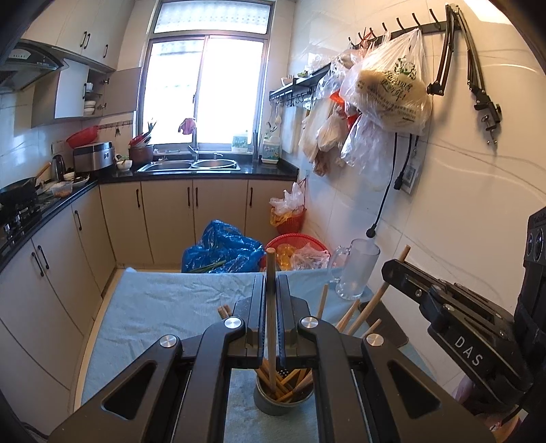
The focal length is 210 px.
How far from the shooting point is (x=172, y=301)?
0.436 meters

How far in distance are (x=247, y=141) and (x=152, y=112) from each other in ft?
3.185

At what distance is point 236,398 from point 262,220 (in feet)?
4.288

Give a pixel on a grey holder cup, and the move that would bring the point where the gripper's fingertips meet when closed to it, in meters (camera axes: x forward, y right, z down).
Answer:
(283, 400), offset (0.082, 0.017, 0.202)

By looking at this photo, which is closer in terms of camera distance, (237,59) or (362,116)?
(362,116)

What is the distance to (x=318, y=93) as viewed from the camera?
2.454 feet

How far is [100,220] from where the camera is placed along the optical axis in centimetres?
113.6

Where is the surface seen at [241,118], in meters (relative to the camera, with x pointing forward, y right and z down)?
(1.741, -0.275, -1.007)

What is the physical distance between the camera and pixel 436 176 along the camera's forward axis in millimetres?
435

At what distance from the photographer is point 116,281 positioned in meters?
1.286

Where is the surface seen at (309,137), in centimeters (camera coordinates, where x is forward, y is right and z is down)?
(103.3, 20.5, -47.4)

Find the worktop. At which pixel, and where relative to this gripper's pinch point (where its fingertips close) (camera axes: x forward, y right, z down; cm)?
(160,307), offset (28.1, -25.5, 15.1)

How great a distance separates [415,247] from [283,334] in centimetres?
62.3

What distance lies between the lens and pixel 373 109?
0.450 metres

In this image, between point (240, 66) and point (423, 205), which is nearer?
point (423, 205)

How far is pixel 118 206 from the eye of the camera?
119.7 centimetres

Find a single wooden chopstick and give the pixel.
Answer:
(270, 307)

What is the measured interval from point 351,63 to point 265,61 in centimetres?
131.4

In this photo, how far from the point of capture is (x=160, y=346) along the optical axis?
6.2 centimetres

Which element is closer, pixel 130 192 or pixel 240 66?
pixel 130 192
